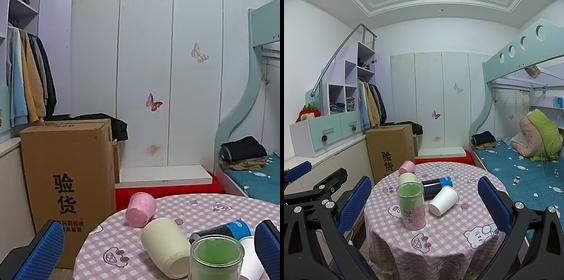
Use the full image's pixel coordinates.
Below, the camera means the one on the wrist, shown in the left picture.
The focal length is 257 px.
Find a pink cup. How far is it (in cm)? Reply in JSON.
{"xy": [141, 209], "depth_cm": 56.2}
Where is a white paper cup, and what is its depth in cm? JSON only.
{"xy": [251, 268], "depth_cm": 34.8}
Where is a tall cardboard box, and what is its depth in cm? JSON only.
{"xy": [69, 183], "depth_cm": 118.7}
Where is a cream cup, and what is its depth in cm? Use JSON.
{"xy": [165, 247], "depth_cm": 40.1}
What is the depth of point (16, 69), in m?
1.158
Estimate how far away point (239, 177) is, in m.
1.612
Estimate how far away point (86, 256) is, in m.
0.458
